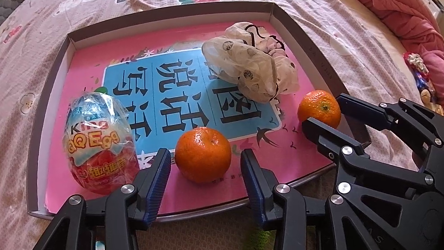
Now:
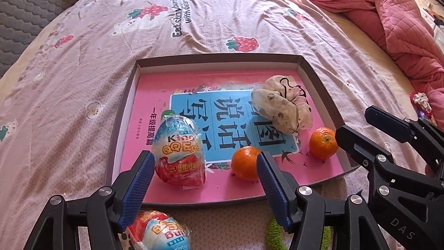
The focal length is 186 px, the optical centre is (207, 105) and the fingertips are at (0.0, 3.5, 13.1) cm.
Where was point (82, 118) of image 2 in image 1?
[16, 115]
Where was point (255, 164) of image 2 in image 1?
[211, 157]
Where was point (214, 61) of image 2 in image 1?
[158, 19]
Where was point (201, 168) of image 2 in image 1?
[127, 168]
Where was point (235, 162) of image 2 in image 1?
[178, 155]
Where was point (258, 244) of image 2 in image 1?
out of view
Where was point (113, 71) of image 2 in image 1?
[48, 52]
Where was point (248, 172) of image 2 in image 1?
[200, 169]
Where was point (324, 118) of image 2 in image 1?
[314, 79]
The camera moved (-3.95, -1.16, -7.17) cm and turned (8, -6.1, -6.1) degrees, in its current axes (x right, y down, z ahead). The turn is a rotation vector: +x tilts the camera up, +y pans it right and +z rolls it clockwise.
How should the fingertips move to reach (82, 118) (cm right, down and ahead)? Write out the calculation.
Same point in image 1: (16, 115)
Lens distortion: too large to triangulate
Depth by eye ≈ 24.0 cm
Right of the camera ≈ -19.3 cm
Down from the camera ≈ 2.1 cm
From the fingertips = (right, down, depth) - fingertips = (-19.3, 2.1, 24.0) - (0.0, 3.5, 13.1) = (-19.3, -1.4, 10.9) cm
Would the fingertips close on that exact spot? no
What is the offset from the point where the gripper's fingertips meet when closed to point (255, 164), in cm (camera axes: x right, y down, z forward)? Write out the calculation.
Same point in image 1: (211, 157)
Lens distortion: too large to triangulate
Depth by eye ≈ 17.9 cm
Right of the camera ≈ 4.9 cm
Down from the camera ≈ 6.0 cm
From the fingertips = (right, down, depth) - fingertips = (4.9, 6.0, 17.9) - (0.0, 3.5, 13.1) = (4.9, 2.5, 4.8) cm
Would the fingertips close on that exact spot? no
